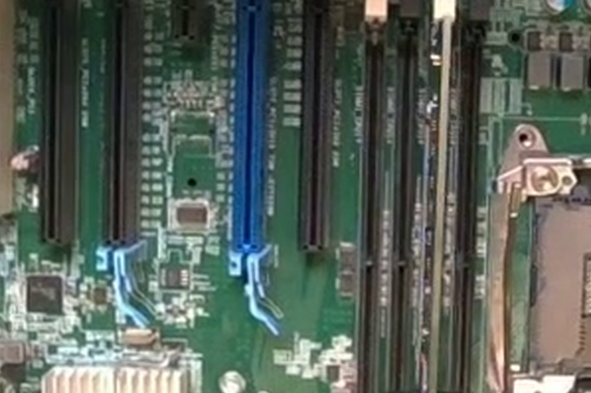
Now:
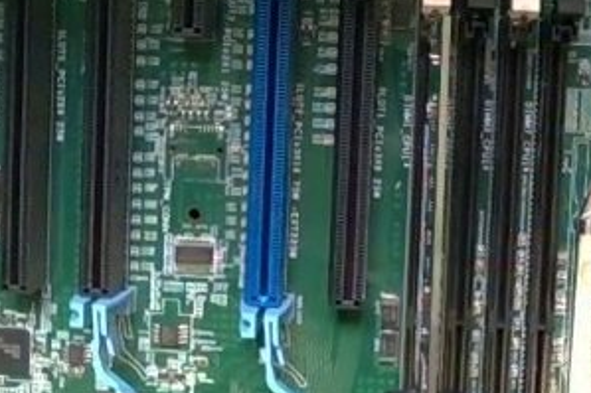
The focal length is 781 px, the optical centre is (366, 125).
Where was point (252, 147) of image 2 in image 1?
[236, 128]
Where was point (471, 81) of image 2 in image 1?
[406, 74]
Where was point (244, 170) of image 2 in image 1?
[230, 147]
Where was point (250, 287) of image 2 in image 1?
[236, 238]
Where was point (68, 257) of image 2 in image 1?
[93, 217]
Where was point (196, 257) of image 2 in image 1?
[194, 216]
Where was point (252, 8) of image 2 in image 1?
[234, 19]
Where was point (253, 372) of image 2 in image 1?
[240, 305]
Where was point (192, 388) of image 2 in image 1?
[192, 320]
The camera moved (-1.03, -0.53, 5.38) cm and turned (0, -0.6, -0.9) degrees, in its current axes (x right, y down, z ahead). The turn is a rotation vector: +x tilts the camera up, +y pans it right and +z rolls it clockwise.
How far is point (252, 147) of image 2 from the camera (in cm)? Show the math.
In image 1: (236, 128)
Lens distortion: small
Corrected for the turn = (236, 128) rotated by (0, 0.6, 0.9) degrees = (244, 126)
Parallax in y = 126 − 147 = -21 px
Pixels from centre = 126 − 125 = 1 px
Depth = (focal length × move down − pixels from centre × move ahead) / parallax = (781 × (-0.53) − 1 × 5.38) / (-21) = (-413.93 − 5.38) / (-21) = -419.31 / (-21) = 20.0 cm
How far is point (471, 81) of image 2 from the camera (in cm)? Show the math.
In image 1: (406, 74)
Lens distortion: small
Corrected for the turn = (406, 74) rotated by (0, 0.6, 0.9) degrees = (415, 75)
Parallax in x = 415 − 471 = -56 px
Pixels from centre = 415 − 366 = 49 px
Depth = (focal length × move right − pixels from centre × move ahead) / parallax = (781 × (-1.03) − 49 × 5.38) / (-56) = (-804.43 − 263.62) / (-56) = -1068.05 / (-56) = 19.1 cm
